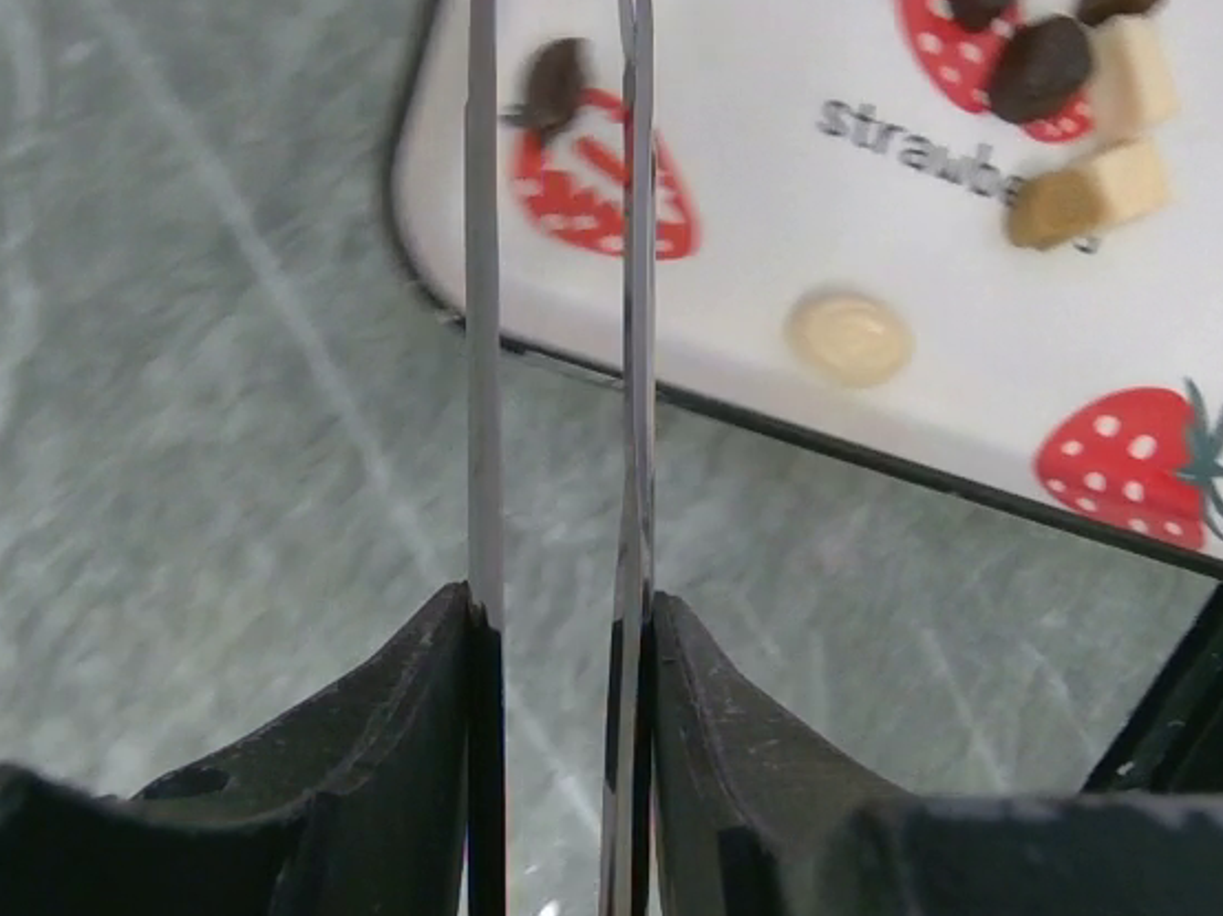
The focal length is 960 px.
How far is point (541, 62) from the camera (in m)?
0.268
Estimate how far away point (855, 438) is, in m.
0.298
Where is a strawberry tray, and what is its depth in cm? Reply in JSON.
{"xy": [1140, 389], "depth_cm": 32.7}
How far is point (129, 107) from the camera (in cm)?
25.4
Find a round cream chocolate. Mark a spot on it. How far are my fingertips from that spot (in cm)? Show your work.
Where the fingertips would meet: pixel (569, 612), depth ≈ 14.9 cm
Round cream chocolate: pixel (848, 334), depth ≈ 28.8 cm
Forward = object depth − fingertip depth = 28.8 − 14.9 = 13.9 cm
Right of the fingertips ≈ 7.9 cm
Down from the fingertips ≈ -6.8 cm
Straight-line distance = √(forward² + right² + down²) = √(13.9² + 7.9² + (-6.8)²) = 17.4 cm
